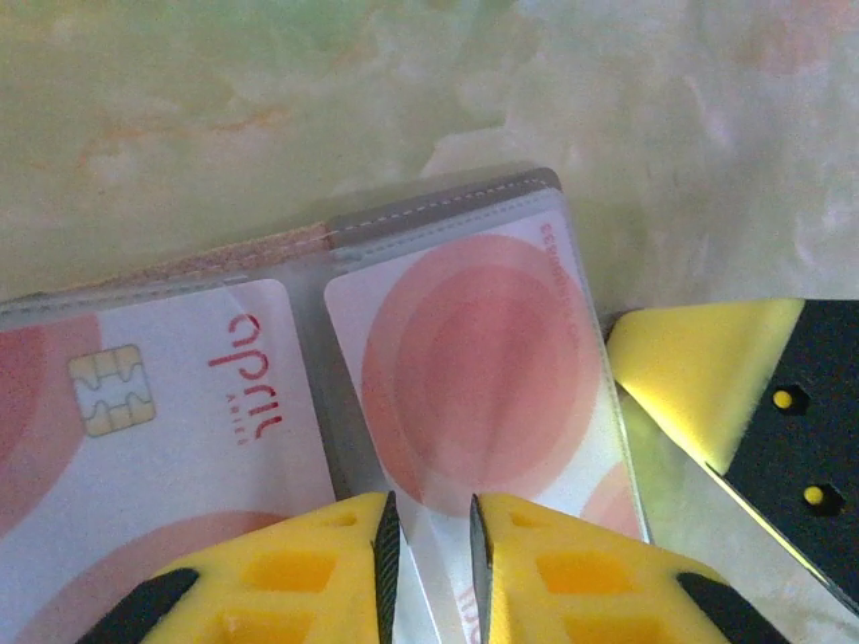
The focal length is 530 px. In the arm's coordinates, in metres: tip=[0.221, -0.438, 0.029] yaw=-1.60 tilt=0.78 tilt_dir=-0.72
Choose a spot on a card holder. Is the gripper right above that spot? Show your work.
Card holder: pixel (436, 302)
Where the gripper would land: (432, 485)
Offset right in the image: about -0.001 m
Offset up in the image: about 0.033 m
Image right, in the arm's axes = (cos(yaw), sin(yaw)) = (cos(-1.60), sin(-1.60)) = (-0.029, -1.000)
Image up, in the arm's axes = (-sin(yaw), cos(yaw)) = (1.000, -0.029)
Move = offset right * image right + offset up * image up = -0.001 * (-0.029, -1.000) + 0.033 * (1.000, -0.029) = (0.033, 0.000) m
Target = tip + move = (0.221, -0.438) + (0.033, 0.000) = (0.254, -0.438) m
Length of the move = sqrt(0.033^2 + 0.000^2) = 0.033 m
Lined up (within 0.02 m)? 0.033 >= 0.02, so no
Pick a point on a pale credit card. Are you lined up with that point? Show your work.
Pale credit card: pixel (470, 341)
Where the gripper would land: (432, 485)
Offset right in the image: about 0.007 m
Offset up in the image: about 0.026 m
Image right, in the arm's axes = (cos(yaw), sin(yaw)) = (cos(-1.60), sin(-1.60)) = (-0.029, -1.000)
Image up, in the arm's axes = (-sin(yaw), cos(yaw)) = (1.000, -0.029)
Move = offset right * image right + offset up * image up = 0.007 * (-0.029, -1.000) + 0.026 * (1.000, -0.029) = (0.026, -0.008) m
Target = tip + move = (0.221, -0.438) + (0.026, -0.008) = (0.247, -0.446) m
Length of the move = sqrt(0.026^2 + (-0.008)^2) = 0.027 m
Lined up (within 0.02 m)? 0.027 >= 0.02, so no
